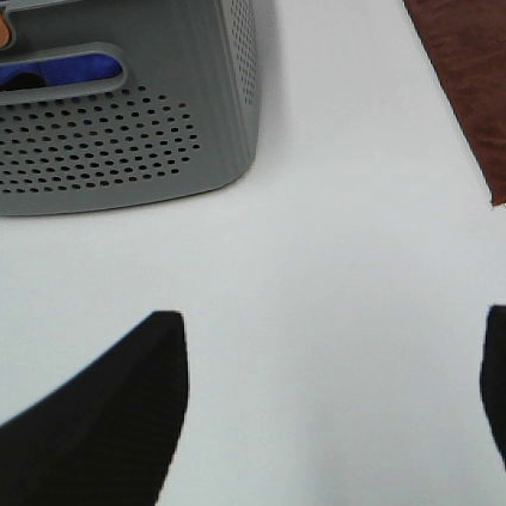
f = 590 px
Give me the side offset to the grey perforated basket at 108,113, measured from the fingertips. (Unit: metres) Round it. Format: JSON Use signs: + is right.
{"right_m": -0.14}
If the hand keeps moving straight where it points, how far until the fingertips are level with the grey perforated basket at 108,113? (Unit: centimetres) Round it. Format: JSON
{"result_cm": 28}
